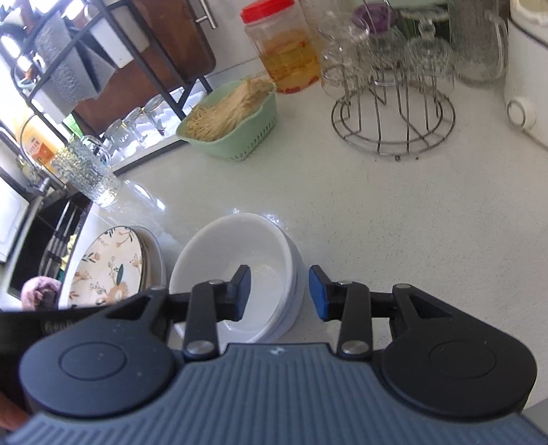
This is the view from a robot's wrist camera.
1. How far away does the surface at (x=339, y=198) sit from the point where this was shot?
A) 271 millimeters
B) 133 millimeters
A) 271 millimeters
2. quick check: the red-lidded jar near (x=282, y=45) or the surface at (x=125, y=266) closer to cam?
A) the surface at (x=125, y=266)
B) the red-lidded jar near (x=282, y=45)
A) the surface at (x=125, y=266)
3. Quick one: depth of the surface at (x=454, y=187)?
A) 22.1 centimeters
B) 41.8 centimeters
A) 22.1 centimeters
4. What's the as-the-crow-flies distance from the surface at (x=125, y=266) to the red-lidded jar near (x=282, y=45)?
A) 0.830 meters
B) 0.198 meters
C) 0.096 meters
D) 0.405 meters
D) 0.405 meters
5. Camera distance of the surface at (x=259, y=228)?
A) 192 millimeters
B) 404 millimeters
A) 192 millimeters
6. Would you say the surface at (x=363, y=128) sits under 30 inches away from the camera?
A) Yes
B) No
A) Yes
